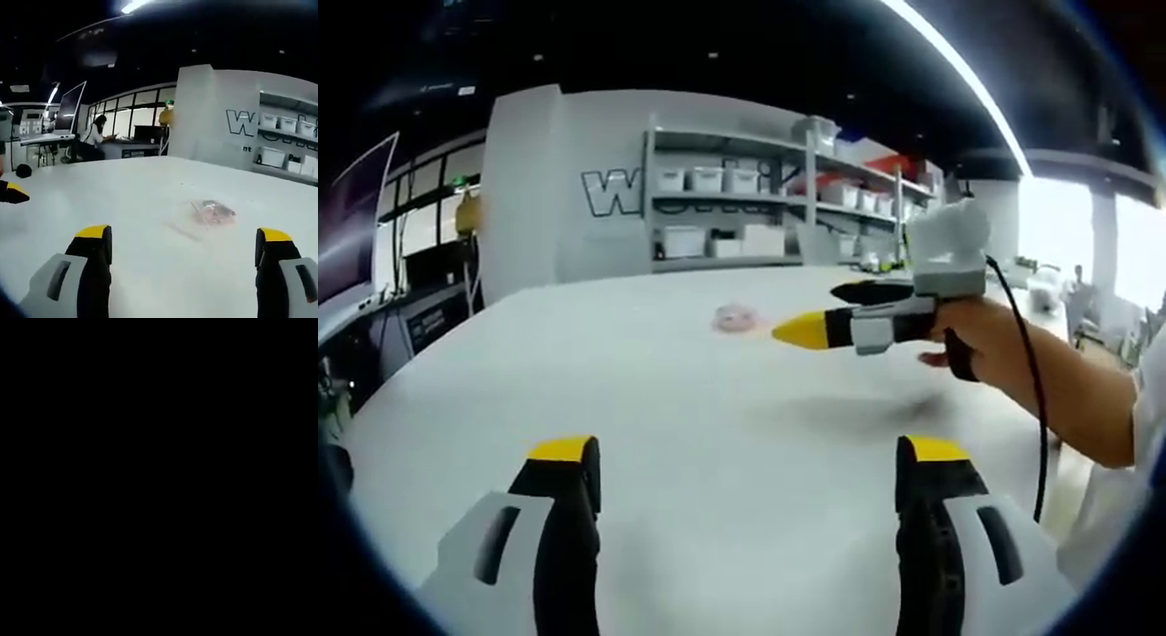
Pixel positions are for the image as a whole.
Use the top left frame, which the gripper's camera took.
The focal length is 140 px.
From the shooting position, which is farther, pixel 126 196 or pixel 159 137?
pixel 159 137

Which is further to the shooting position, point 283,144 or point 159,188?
point 283,144

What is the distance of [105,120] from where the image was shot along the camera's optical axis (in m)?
2.595

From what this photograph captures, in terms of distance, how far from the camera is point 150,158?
102.7 cm

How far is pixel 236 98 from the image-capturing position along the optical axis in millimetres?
2270

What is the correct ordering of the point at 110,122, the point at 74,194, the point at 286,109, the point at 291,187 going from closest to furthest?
the point at 74,194, the point at 291,187, the point at 286,109, the point at 110,122

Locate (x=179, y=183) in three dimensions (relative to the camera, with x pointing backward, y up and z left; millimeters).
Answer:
(-474, -86, -69)

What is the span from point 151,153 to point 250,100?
2.234 meters

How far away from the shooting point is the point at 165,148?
298.5 centimetres

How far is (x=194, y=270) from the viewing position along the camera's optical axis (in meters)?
0.126

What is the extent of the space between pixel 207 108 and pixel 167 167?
2255mm

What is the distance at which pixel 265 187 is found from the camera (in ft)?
1.572

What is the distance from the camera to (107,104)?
533.2 centimetres

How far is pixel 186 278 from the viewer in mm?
114

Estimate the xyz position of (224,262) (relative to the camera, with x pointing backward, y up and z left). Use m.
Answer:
(-0.133, -0.139, -0.081)

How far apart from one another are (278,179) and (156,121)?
12.186 ft

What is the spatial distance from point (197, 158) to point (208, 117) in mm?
845
